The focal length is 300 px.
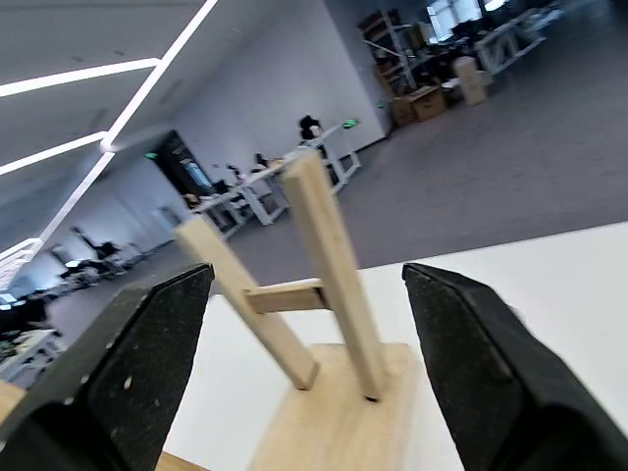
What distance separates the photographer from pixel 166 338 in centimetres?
7.2

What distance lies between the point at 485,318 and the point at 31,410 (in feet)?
0.292

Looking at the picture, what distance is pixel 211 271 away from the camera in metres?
0.102

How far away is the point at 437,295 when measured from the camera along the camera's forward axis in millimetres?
78

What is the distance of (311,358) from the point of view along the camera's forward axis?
344 mm

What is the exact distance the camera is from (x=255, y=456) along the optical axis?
29.5 cm

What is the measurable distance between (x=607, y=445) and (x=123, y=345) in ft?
0.289

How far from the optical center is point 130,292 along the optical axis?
2.82 inches

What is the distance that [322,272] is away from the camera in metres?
0.210

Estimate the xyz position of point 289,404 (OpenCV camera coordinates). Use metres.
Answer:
(-0.022, 0.165, 0.327)

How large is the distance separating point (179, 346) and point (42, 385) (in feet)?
0.090

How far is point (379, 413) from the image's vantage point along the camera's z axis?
0.259 m

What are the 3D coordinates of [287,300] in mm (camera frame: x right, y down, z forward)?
(-19, 40, 257)

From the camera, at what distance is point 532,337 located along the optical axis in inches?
2.45

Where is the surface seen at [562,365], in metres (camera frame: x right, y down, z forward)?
(0.051, 0.022, 0.060)
